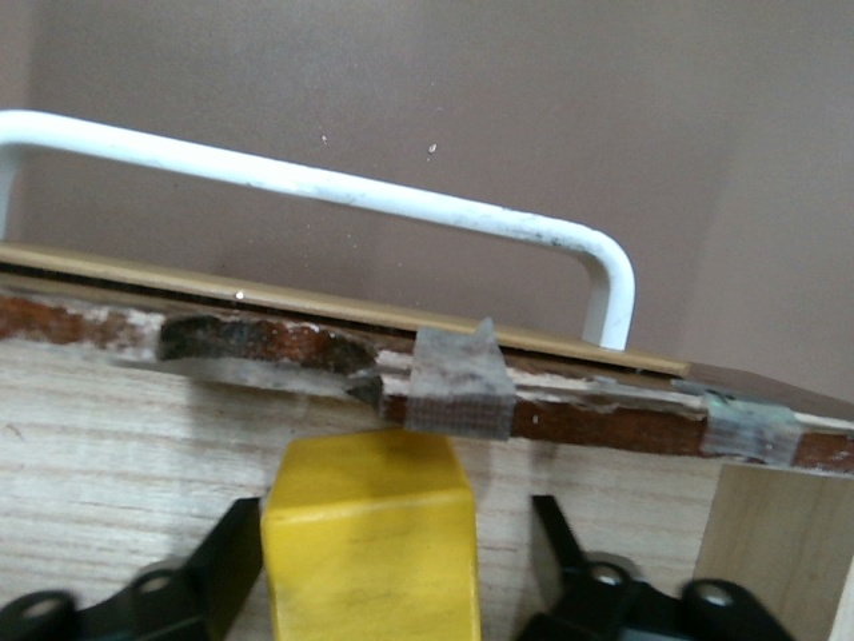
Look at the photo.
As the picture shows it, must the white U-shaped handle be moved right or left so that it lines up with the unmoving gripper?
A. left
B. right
B
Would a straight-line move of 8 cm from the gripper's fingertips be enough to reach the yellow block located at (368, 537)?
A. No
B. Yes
B
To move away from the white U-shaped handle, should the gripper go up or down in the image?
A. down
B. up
A
